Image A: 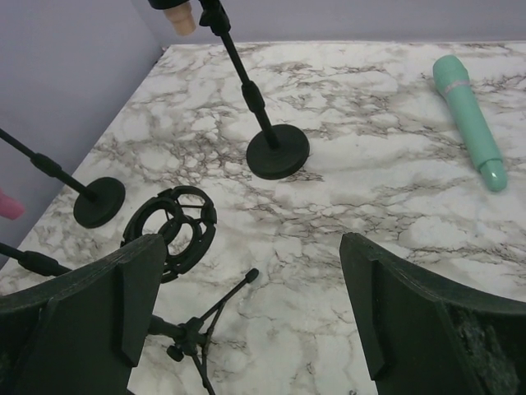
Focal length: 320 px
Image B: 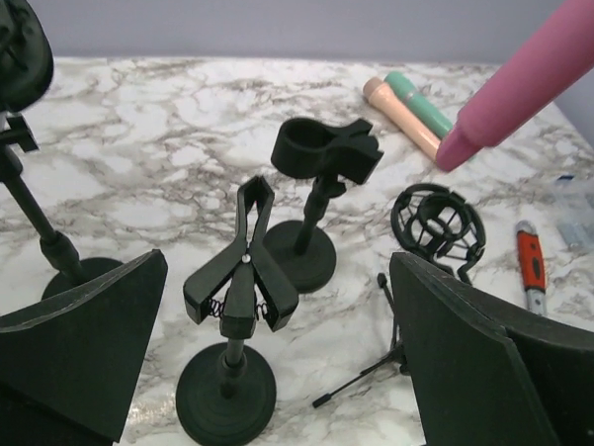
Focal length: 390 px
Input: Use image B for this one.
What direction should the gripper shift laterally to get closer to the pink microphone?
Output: right
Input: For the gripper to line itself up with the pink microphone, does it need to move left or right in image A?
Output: left
